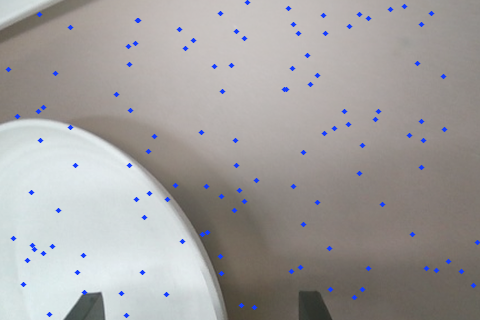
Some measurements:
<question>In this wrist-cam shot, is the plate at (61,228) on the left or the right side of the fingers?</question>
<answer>left</answer>
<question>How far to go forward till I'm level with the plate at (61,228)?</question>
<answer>5.7cm</answer>
